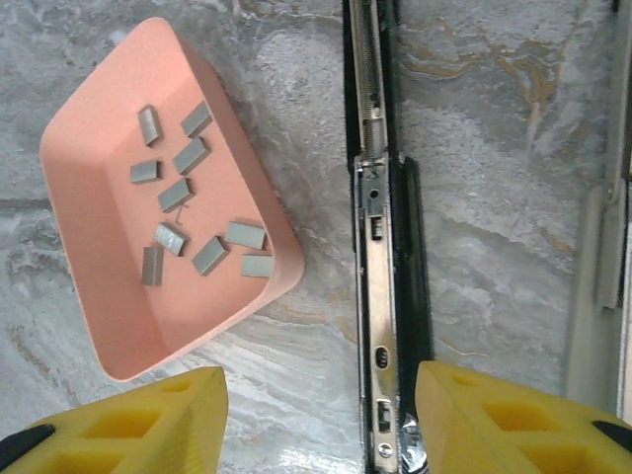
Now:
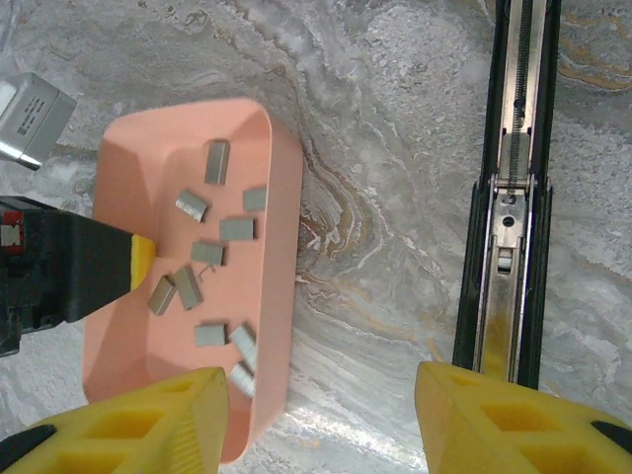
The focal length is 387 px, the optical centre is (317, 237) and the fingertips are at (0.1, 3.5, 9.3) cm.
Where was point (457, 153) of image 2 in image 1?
[340, 148]
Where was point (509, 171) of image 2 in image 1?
[368, 151]
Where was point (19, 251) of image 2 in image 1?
out of view
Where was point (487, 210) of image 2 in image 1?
[354, 188]
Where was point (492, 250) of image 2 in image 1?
[364, 222]
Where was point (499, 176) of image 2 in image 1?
[362, 157]
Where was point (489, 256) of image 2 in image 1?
[362, 227]
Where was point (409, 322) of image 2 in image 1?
[320, 305]
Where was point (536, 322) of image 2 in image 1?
[418, 283]
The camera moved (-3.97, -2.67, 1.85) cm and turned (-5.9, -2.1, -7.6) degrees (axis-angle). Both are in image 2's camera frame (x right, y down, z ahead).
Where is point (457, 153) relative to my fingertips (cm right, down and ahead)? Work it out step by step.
Same point in image 1: (340, 148)
Lens distortion: small
Without the rotation = (340, 148) rotated by (5.9, 2.1, 7.6) degrees = (370, 110)
Disparity in x = 370 - 457 = -87 px
Pixels from centre = 370 - 317 = 53 px
Depth = (focal length * move right - pixels from centre * move ahead) / disparity = (387 * (-3.97) - 53 * 1.85) / (-87) = (-1536.39 - 98.05) / (-87) = -1634.44 / (-87) = 18.8 cm
Right of the camera = (x - centre x) * depth / focal length = (457 - 317) * 18.8 / 387 = 6.8 cm
Down from the camera = (y - centre y) * depth / focal length = (153 - 237) * 18.8 / 387 = -4.1 cm
From the fingertips = (right, down, depth) - fingertips = (6.8, -4.1, 18.8) - (0.1, 3.5, 9.3) = (6.7, -7.6, 9.5) cm
If I closed now, would that point be between the fingertips? no
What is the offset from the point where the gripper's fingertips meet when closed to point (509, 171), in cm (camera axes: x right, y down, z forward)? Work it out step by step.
Same point in image 1: (368, 151)
Lens distortion: small
Without the rotation = (368, 151) rotated by (5.9, 2.1, 7.6) degrees = (398, 116)
Disparity in x = 398 - 509 = -111 px
Pixels from centre = 398 - 317 = 81 px
Depth = (focal length * move right - pixels from centre * move ahead) / disparity = (387 * (-3.97) - 81 * 1.85) / (-111) = (-1536.39 - 149.85) / (-111) = -1686.24 / (-111) = 15.2 cm
Right of the camera = (x - centre x) * depth / focal length = (509 - 317) * 15.2 / 387 = 7.5 cm
Down from the camera = (y - centre y) * depth / focal length = (171 - 237) * 15.2 / 387 = -2.6 cm
From the fingertips = (right, down, depth) - fingertips = (7.5, -2.6, 15.2) - (0.1, 3.5, 9.3) = (7.4, -6.1, 5.9) cm
If I closed now, would that point be between the fingertips? no
